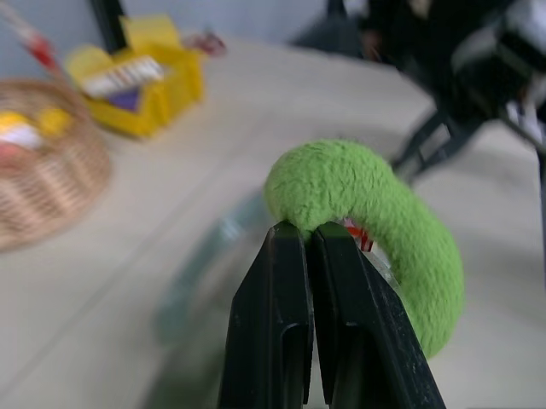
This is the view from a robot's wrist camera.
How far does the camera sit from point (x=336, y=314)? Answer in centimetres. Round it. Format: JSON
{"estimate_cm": 6}
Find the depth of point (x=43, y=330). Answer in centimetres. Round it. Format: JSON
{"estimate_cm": 29}
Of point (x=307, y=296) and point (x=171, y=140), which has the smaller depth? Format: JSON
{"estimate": "point (x=307, y=296)"}
